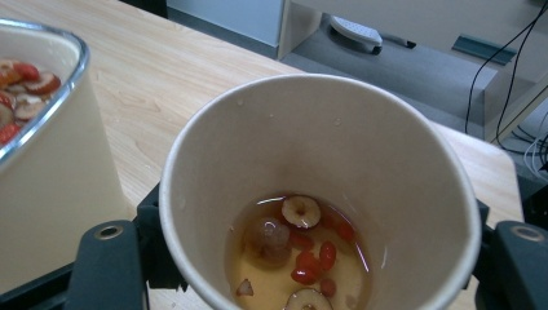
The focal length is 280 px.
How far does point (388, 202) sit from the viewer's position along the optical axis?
100 mm

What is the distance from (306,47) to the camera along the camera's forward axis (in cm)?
177.3

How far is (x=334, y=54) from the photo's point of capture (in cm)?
174.9

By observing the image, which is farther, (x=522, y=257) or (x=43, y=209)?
(x=43, y=209)

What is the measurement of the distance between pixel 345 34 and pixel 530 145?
1.184 metres

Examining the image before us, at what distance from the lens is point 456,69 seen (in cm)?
182.5

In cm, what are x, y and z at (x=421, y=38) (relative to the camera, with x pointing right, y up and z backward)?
(65.6, 51.8, -122.2)

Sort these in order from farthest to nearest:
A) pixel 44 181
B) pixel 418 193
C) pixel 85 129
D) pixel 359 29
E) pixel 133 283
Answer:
pixel 359 29
pixel 85 129
pixel 44 181
pixel 418 193
pixel 133 283

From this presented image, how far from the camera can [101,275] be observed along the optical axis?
0.173ft

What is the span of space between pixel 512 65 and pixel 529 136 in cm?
50.8

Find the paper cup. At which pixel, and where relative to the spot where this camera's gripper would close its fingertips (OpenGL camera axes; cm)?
(415,194), offset (3.6, -0.4, 2.5)

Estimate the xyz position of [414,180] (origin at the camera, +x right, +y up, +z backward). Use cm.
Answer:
(4.4, -0.8, -8.8)

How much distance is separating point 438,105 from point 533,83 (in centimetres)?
41.1

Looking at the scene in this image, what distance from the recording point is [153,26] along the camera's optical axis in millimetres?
449

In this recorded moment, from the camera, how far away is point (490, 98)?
1518mm

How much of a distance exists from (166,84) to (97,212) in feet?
0.712

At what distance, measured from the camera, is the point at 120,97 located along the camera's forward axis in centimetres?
32.2

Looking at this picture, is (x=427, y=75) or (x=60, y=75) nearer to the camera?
(x=60, y=75)
